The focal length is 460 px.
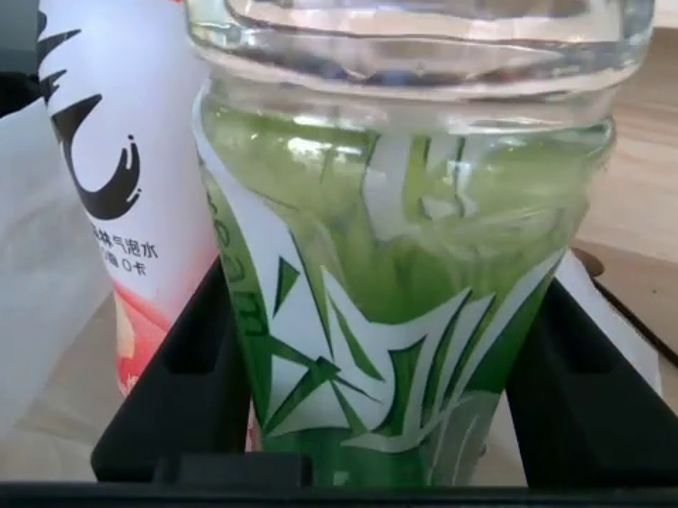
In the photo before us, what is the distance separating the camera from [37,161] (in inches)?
6.87

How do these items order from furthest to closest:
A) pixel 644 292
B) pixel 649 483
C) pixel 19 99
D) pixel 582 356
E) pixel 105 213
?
pixel 19 99
pixel 644 292
pixel 105 213
pixel 582 356
pixel 649 483

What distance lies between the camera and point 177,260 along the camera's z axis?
127mm

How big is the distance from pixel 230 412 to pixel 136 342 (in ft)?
0.28

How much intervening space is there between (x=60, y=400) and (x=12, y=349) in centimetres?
3.0

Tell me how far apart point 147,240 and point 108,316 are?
0.11 meters

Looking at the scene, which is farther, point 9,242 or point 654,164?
point 654,164

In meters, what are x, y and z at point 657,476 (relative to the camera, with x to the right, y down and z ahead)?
(0.043, 0.030, 0.063)

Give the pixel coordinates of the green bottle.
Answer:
(400, 282)

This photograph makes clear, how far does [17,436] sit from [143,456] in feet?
0.49

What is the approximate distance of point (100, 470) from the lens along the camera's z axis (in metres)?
0.06

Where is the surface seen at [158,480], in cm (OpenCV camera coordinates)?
(-2.4, 3.0, 6.2)

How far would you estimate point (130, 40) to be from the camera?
0.10 meters

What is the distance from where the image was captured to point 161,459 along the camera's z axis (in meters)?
0.07

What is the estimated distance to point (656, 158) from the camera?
32.1 centimetres

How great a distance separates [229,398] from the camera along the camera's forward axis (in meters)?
0.08

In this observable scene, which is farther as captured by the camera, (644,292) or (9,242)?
(644,292)

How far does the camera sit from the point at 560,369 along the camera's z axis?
0.08 meters
